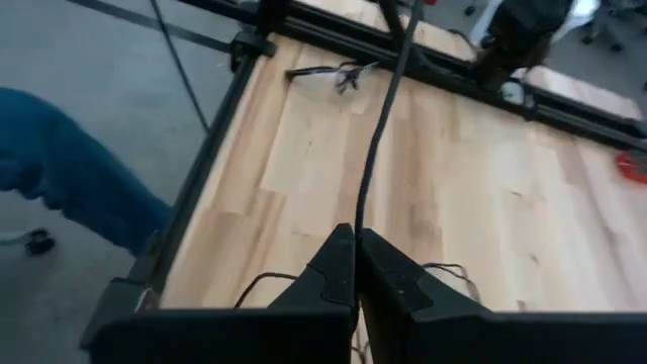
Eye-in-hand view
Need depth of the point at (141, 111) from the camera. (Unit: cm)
122.8 centimetres
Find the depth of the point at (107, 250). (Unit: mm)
956 millimetres
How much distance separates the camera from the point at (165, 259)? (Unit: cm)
28.8 centimetres
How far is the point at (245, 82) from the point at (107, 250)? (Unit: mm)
823 millimetres
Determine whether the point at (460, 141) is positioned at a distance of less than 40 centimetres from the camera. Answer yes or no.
No
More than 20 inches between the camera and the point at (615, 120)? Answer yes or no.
Yes
